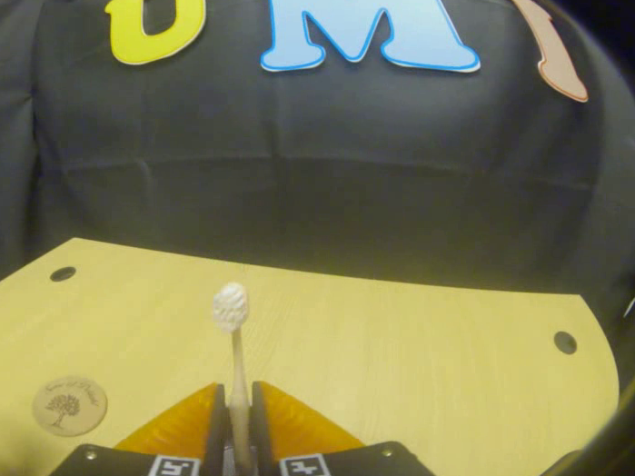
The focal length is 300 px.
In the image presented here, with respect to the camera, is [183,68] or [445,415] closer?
[445,415]

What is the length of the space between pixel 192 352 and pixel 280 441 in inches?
9.78

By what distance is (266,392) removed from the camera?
0.121 m

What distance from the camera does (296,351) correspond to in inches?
11.99

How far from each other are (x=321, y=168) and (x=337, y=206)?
0.253 feet

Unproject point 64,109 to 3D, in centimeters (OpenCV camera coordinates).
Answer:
(-68.5, -44.9, 51.9)

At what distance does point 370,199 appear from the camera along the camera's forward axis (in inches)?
18.70

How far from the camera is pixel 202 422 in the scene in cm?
8.7

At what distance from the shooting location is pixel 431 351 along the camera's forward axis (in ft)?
1.015

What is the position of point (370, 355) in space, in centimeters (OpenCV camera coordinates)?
(6.6, 14.7, 30.3)

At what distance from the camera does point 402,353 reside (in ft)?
1.004

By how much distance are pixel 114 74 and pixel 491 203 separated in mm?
835

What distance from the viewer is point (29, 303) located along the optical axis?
284 mm

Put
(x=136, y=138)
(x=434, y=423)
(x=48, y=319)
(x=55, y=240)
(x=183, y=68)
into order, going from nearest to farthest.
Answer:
(x=434, y=423) → (x=48, y=319) → (x=183, y=68) → (x=136, y=138) → (x=55, y=240)

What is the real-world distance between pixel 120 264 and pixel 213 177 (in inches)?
10.21

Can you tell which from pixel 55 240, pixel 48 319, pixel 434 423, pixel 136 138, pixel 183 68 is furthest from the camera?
pixel 55 240

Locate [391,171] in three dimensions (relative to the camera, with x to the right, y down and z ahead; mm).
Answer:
(122, -119, 448)

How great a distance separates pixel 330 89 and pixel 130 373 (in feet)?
1.721

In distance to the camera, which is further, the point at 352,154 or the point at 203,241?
the point at 203,241

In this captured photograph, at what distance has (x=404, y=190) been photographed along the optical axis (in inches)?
17.89

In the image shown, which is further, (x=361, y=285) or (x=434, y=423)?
(x=361, y=285)

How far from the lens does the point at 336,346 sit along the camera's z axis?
1.033 feet

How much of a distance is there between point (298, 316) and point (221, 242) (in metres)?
0.297
